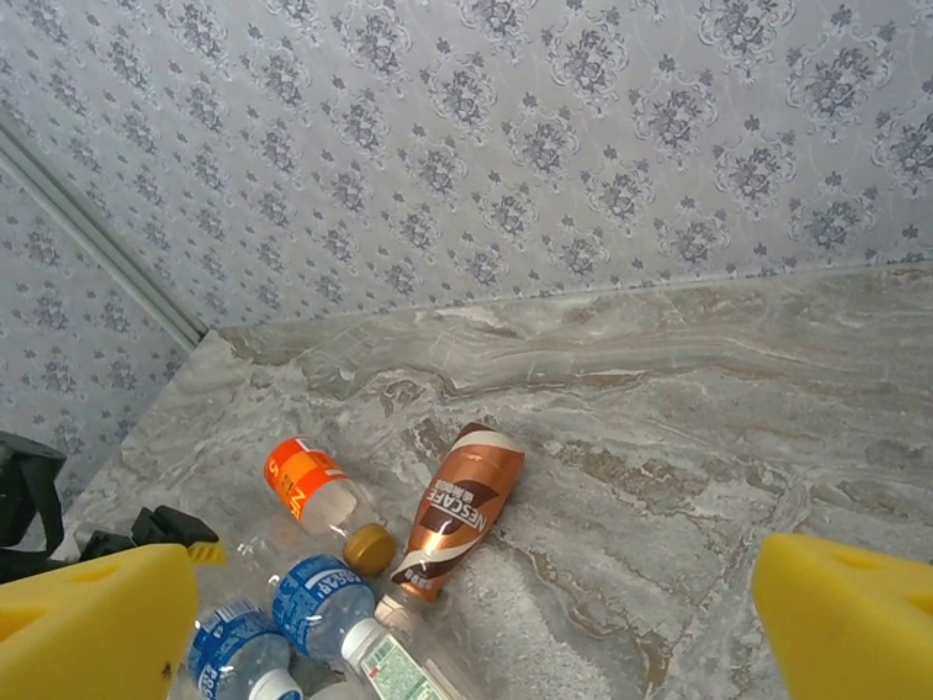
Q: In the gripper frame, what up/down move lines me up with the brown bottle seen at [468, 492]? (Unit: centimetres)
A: Shift 20.7 centimetres down.
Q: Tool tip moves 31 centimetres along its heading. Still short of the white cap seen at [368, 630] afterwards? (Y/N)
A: N
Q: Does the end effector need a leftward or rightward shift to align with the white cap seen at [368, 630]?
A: Should be left.
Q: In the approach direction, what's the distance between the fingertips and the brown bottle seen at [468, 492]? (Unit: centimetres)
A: Roughly 27.3 centimetres ahead of the tips.
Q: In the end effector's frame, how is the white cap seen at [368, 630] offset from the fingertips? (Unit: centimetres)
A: Move 7.0 centimetres left, 27.0 centimetres down and 20.3 centimetres forward.
